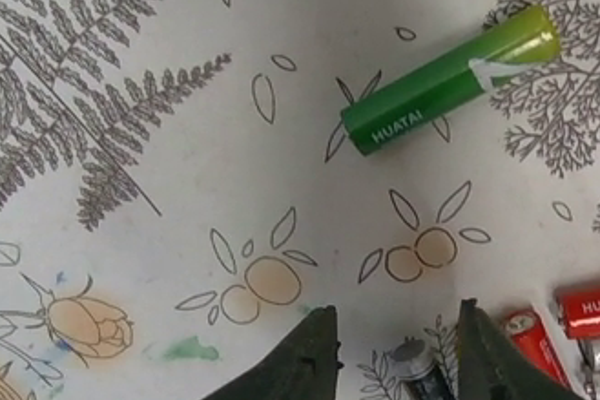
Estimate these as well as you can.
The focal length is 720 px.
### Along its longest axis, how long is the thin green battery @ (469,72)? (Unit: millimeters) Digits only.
42

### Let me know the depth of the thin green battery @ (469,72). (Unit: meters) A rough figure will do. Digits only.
0.13

